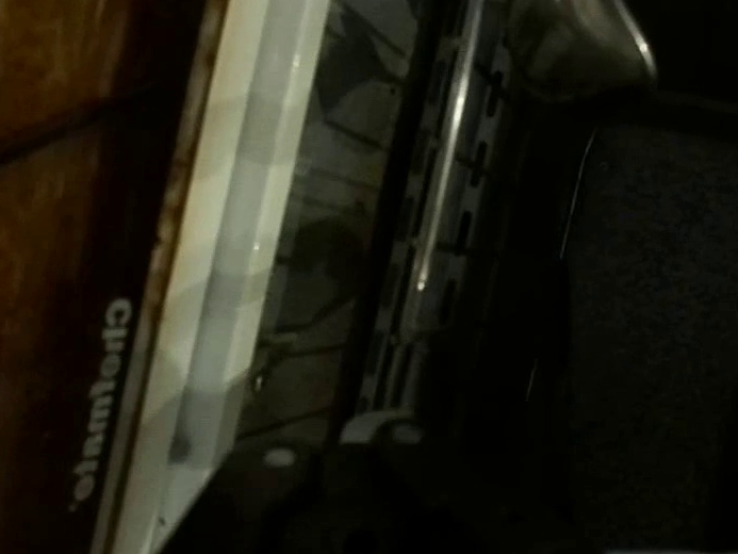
What distance separates the spot at <599, 248> from the camera in cm?
Answer: The camera sees the spot at <599, 248> at a depth of 33.0 centimetres.
Give the depth of the spot at <611, 262> relative to the camera. Give it in cm.
Answer: In this image, the depth of the spot at <611, 262> is roughly 32.8 centimetres.
Depth estimate for the spot at <16, 54>, please. Give it in cm.
Answer: The spot at <16, 54> appears at a camera distance of 14.2 centimetres.
Which of the two, the spot at <568, 405> or the spot at <235, 514>, is further from the camera?
Answer: Measured from the camera, the farther of the spot at <568, 405> and the spot at <235, 514> is the spot at <568, 405>.
Tell me how far into the scene the spot at <735, 314> sits, measured from the camera. Give it in cm.
Answer: Seen from the camera, the spot at <735, 314> lies at a depth of 30.9 centimetres.
Distance of the spot at <701, 262> from the lens in cm?
Answer: The spot at <701, 262> lies at roughly 31.4 centimetres from the camera.
